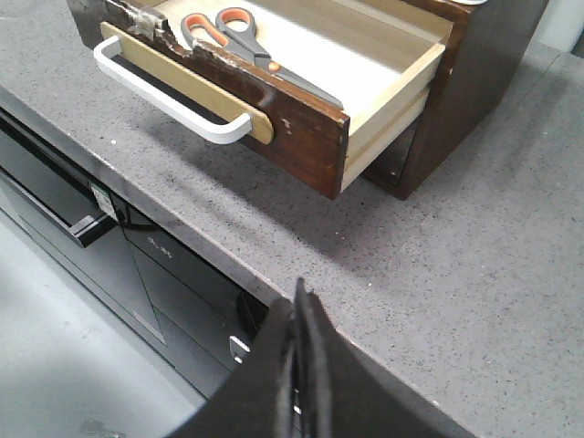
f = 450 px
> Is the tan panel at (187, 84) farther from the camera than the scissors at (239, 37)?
Nope
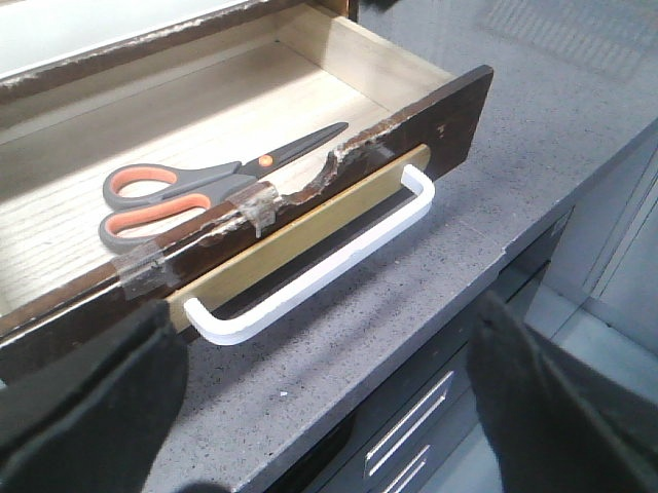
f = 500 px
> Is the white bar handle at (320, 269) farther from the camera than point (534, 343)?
Yep
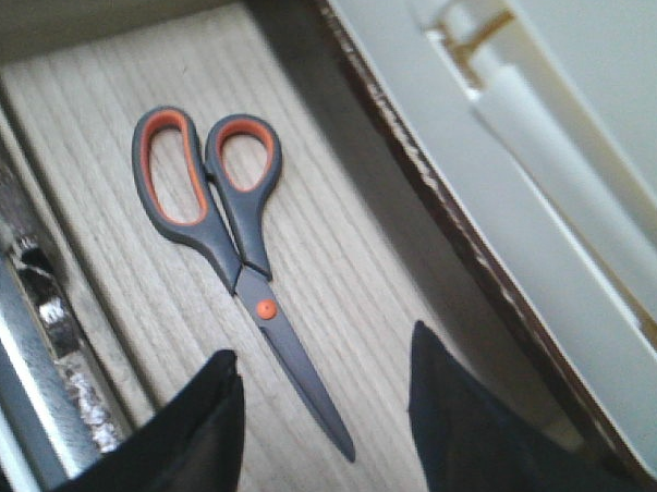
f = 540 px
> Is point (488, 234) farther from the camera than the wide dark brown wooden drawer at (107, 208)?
Nope
